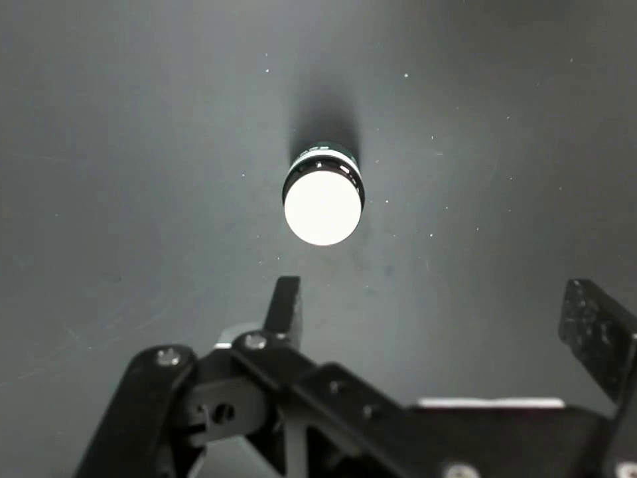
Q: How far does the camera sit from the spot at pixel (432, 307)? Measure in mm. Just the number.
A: 500
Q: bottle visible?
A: Yes
